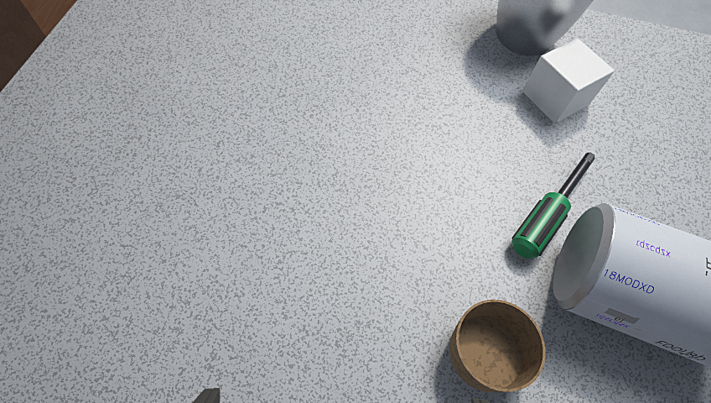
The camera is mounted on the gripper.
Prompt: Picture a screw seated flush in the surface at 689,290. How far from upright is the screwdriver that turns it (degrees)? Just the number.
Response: 28

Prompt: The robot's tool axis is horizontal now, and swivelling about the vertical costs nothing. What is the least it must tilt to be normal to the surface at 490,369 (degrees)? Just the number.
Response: 90

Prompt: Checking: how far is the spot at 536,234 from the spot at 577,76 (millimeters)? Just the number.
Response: 141

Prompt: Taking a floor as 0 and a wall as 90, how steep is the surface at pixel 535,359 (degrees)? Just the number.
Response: 85

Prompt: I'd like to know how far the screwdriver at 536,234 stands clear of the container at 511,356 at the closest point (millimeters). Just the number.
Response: 48

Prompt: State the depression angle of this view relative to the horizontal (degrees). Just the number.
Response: 62

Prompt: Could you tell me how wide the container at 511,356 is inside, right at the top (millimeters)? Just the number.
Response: 51

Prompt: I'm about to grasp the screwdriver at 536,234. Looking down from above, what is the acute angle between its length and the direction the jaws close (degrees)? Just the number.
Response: 52

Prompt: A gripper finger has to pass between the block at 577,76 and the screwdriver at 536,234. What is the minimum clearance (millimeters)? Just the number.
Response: 40

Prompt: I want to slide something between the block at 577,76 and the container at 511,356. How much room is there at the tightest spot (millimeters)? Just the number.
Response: 185

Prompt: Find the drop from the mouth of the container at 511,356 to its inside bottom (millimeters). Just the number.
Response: 27

